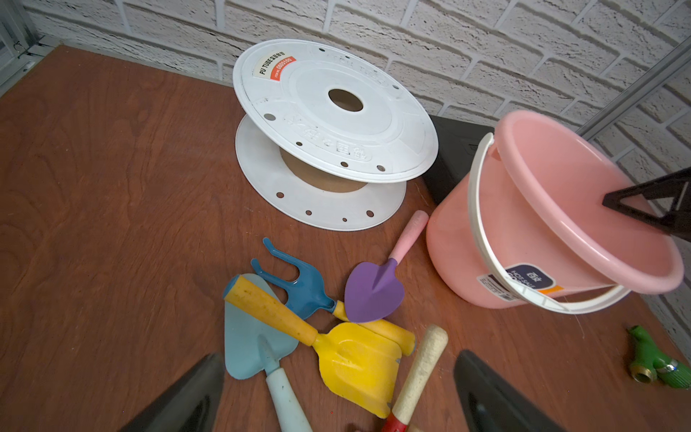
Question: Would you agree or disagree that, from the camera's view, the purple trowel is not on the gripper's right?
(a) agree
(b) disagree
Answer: b

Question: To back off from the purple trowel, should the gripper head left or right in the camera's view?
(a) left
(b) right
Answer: a

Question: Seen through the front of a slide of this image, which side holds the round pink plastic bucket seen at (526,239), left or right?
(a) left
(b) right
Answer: b

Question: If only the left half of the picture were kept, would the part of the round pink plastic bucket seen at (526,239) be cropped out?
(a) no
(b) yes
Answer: b

